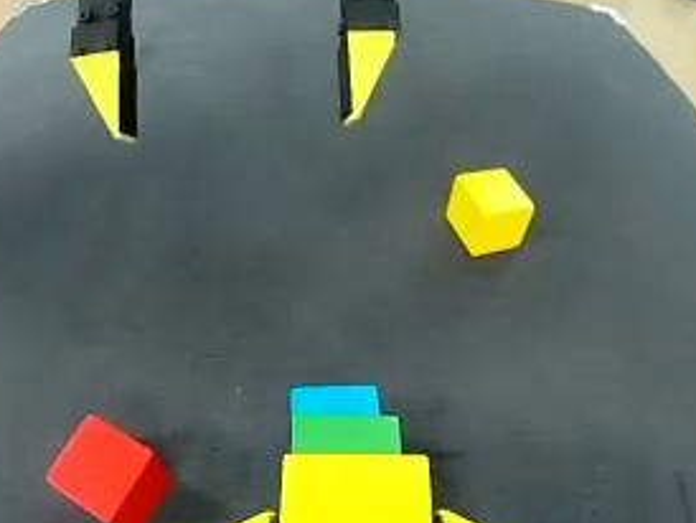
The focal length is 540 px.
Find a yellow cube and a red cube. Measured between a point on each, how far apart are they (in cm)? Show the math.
Yellow cube: pixel (491, 209), depth ≈ 24.5 cm
Red cube: pixel (107, 470), depth ≈ 15.9 cm
Gap across the image ≈ 17.7 cm
Depth gap = 24.5 - 15.9 = 8.6 cm
Straight-line distance = sqrt(gap across the image^2 + depth gap^2) = sqrt(17.7^2 + 8.6^2) = 19.7 cm
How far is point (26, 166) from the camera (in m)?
0.280
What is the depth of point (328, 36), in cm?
38.7
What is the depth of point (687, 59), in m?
2.391
